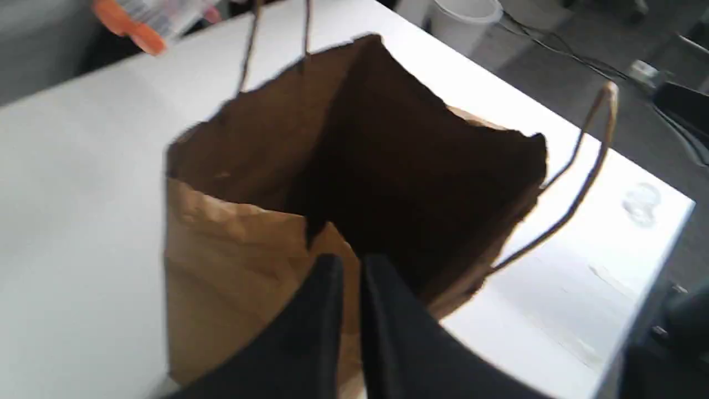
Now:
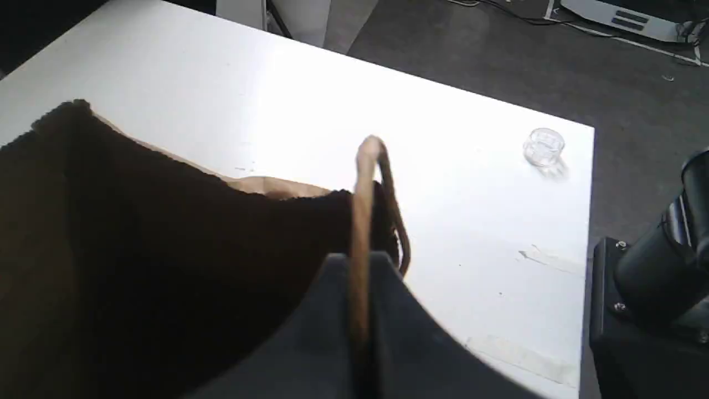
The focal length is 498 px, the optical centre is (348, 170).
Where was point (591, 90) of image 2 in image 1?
[704, 193]
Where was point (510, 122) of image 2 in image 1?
[618, 169]
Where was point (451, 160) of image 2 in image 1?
[556, 180]
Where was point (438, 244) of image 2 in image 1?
[525, 235]
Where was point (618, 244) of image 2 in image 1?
[674, 287]
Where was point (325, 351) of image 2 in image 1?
on the gripper
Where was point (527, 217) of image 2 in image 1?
[606, 244]
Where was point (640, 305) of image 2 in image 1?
[677, 336]
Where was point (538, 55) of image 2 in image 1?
[662, 141]
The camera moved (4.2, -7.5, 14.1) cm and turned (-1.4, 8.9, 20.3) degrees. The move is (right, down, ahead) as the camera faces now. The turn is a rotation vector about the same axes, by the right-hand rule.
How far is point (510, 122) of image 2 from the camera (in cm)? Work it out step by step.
In image 1: (618, 169)
Lens distortion: small
With the camera's turn undone = (618, 169) rotated by (1.4, -8.9, -20.3) degrees = (509, 83)
Disparity in y = 83 − 122 = -39 px
Pixels from centre = 83 − 170 = -87 px
Depth = (focal length × move down − pixels from centre × move ahead) ÷ disparity = (498 × (-7.5) − (-87) × 14.1) ÷ (-39) = (-3735 − (-1226.7)) ÷ (-39) = -2508.3 ÷ (-39) = 64.3 cm
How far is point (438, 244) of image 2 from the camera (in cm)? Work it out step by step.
In image 1: (525, 235)
Lens distortion: small
With the camera's turn undone = (525, 235) rotated by (1.4, -8.9, -20.3) degrees = (452, 171)
Disparity in y = 171 − 244 = -73 px
Pixels from centre = 171 − 170 = 1 px
Depth = (focal length × move down − pixels from centre × move ahead) ÷ disparity = (498 × (-7.5) − 1 × 14.1) ÷ (-73) = (-3735 − 14.1) ÷ (-73) = -3749.1 ÷ (-73) = 51.4 cm
